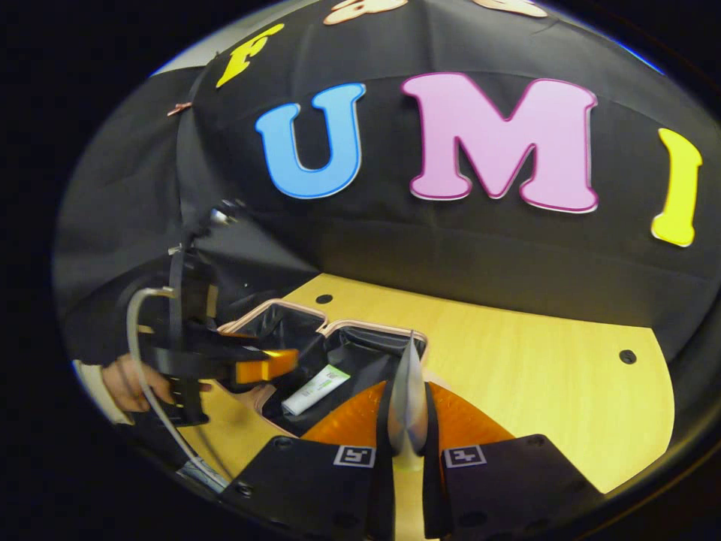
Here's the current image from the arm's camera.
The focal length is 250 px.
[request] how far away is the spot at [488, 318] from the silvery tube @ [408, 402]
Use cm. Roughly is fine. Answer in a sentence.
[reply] The spot at [488, 318] lies at a distance from the silvery tube @ [408, 402] of about 55 cm.
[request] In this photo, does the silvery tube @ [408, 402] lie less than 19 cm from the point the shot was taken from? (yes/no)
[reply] Yes
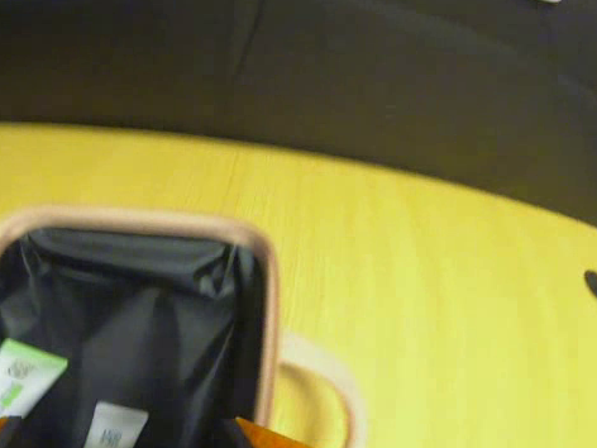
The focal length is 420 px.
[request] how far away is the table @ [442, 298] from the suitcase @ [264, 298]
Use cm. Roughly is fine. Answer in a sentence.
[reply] The table @ [442, 298] lies at a distance from the suitcase @ [264, 298] of about 22 cm.
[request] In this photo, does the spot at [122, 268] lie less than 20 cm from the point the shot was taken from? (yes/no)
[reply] No
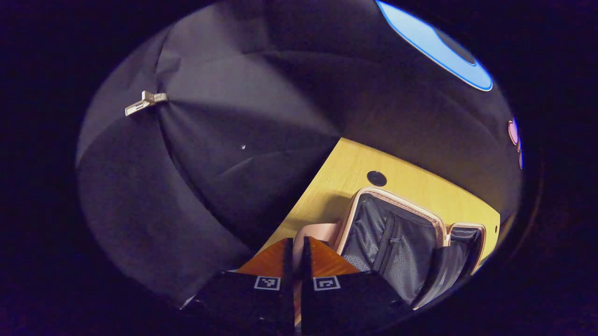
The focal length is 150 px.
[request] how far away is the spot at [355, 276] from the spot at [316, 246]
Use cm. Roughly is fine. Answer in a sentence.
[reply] The spot at [355, 276] lies at a distance from the spot at [316, 246] of about 6 cm.
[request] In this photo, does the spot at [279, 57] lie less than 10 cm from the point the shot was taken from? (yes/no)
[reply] No
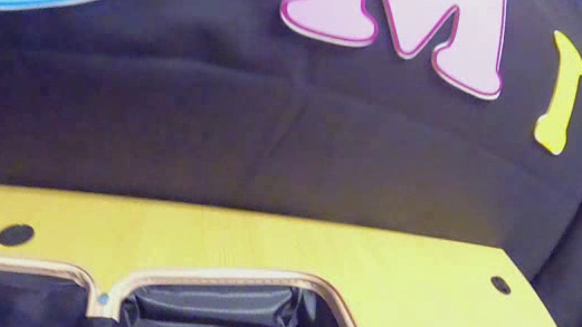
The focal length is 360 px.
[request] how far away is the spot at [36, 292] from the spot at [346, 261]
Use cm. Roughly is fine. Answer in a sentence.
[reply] The spot at [36, 292] lies at a distance from the spot at [346, 261] of about 44 cm.
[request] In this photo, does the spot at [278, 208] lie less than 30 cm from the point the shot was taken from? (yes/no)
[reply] No
